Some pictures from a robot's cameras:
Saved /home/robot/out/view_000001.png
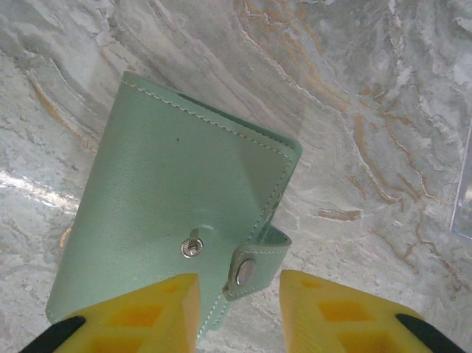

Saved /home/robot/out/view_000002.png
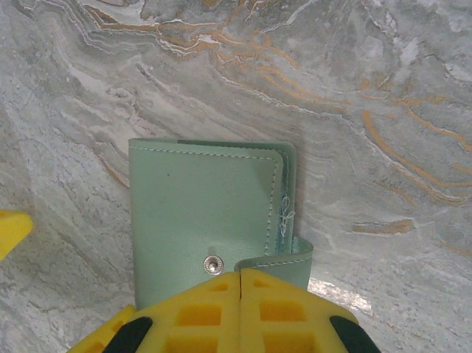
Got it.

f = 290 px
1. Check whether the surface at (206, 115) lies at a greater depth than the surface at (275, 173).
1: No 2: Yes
2: Yes
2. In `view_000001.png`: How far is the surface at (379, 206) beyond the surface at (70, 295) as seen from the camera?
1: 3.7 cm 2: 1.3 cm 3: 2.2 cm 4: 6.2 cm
1: 3.7 cm
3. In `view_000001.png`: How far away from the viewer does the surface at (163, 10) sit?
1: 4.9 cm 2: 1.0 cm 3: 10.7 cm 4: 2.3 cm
3: 10.7 cm
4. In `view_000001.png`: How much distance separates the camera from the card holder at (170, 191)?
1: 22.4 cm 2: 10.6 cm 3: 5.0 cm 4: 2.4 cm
2: 10.6 cm
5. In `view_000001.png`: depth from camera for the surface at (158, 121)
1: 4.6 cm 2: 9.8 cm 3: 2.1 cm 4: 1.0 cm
2: 9.8 cm
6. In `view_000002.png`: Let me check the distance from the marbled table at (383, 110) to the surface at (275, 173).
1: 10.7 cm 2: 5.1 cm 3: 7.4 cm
2: 5.1 cm
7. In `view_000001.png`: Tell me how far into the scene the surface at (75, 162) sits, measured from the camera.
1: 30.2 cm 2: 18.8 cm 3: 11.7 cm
3: 11.7 cm
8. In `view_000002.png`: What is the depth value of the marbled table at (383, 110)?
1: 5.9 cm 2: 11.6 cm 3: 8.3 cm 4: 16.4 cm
2: 11.6 cm
